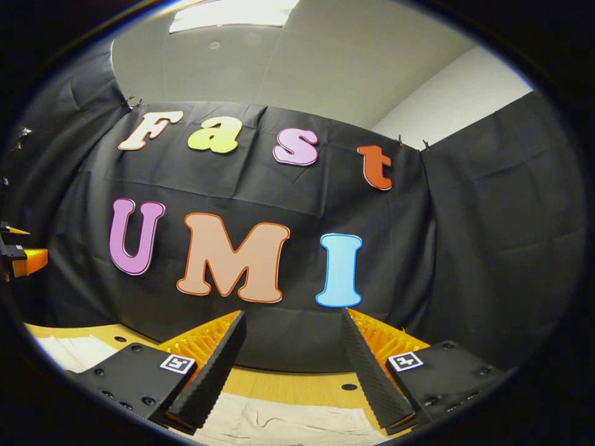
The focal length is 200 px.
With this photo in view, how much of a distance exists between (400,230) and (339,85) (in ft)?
5.486

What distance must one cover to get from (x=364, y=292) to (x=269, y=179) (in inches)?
22.02

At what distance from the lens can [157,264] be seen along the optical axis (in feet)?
1.583

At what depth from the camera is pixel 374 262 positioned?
27.19 inches

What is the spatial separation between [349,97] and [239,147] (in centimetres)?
163.3

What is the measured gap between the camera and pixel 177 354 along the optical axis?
71mm

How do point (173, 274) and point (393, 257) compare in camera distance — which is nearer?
point (173, 274)

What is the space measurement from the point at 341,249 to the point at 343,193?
0.243 m

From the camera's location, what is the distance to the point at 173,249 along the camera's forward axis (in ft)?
1.678

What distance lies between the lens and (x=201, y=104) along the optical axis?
2.210ft

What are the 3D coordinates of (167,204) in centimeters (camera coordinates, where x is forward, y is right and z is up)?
(52.9, -41.0, 6.8)

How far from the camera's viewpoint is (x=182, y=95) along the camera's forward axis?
4.684ft

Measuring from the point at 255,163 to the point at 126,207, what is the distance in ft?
1.627

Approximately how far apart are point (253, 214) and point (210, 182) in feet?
0.631

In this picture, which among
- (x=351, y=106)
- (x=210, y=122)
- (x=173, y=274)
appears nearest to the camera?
(x=173, y=274)

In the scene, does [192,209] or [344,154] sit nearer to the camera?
[192,209]

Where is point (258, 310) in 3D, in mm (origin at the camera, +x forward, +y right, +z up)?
(544, -119, -299)

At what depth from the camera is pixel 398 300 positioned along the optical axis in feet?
2.144

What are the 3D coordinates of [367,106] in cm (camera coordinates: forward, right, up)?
(168.2, 75.0, 139.9)

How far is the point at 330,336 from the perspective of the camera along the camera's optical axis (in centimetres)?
55.4

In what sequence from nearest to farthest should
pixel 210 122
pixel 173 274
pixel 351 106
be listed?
pixel 173 274, pixel 210 122, pixel 351 106

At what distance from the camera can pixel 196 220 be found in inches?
21.62

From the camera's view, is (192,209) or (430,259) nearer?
(192,209)
